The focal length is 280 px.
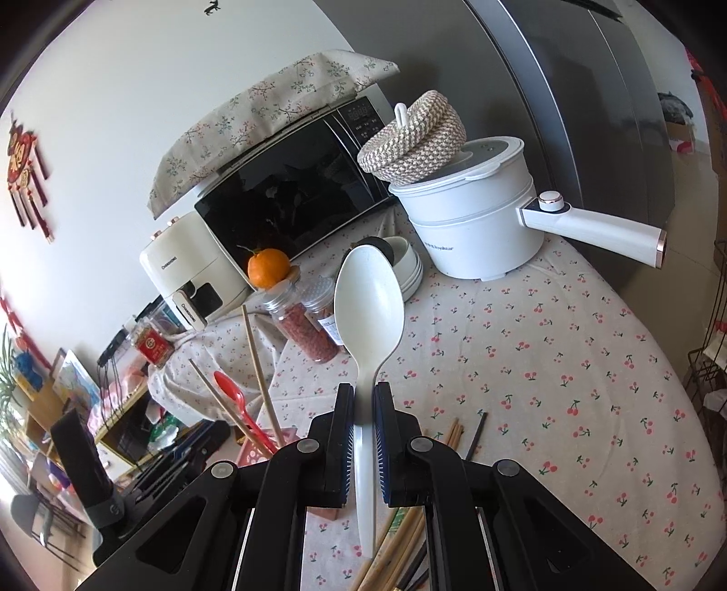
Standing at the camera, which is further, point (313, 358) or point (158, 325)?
point (158, 325)

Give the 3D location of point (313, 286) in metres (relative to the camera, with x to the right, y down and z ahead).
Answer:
(-0.081, -0.052, 0.428)

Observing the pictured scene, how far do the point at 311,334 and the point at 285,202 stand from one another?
0.31m

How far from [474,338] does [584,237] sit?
196mm

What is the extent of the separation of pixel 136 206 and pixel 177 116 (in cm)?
33.9

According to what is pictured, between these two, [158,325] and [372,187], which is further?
[158,325]

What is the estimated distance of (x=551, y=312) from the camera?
30.5cm

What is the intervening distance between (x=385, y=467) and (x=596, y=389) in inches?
10.36

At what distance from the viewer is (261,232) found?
1.831 feet

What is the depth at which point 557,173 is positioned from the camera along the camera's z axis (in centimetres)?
37.2

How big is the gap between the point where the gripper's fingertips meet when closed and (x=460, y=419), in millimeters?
194

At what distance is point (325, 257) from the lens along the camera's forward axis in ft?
2.11

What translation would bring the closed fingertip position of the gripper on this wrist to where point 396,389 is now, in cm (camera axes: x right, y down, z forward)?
(3.9, 5.5, 22.8)

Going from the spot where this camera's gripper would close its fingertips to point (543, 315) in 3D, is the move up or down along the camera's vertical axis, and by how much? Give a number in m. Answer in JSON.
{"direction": "up", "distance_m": 0.043}

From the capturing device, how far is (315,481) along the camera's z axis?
68 millimetres

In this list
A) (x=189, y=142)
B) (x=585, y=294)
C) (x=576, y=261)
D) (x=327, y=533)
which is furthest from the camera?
(x=189, y=142)

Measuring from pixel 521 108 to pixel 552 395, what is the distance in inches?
18.73

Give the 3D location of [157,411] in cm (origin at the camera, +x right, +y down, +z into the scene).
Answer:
(-76.9, 33.9, 78.6)

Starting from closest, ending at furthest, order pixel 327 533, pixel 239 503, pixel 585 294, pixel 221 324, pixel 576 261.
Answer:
1. pixel 239 503
2. pixel 327 533
3. pixel 585 294
4. pixel 576 261
5. pixel 221 324

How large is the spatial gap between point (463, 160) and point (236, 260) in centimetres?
49.3

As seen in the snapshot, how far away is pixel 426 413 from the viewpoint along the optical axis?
0.31m

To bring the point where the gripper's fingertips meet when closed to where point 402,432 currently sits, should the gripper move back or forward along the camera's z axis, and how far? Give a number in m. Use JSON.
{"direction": "back", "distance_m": 0.041}

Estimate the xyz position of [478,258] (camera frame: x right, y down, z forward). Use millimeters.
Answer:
(165, -90, 382)

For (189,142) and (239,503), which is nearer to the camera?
(239,503)

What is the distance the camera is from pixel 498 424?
0.817 ft

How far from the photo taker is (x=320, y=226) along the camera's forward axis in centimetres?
59.5

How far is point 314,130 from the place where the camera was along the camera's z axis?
0.48m
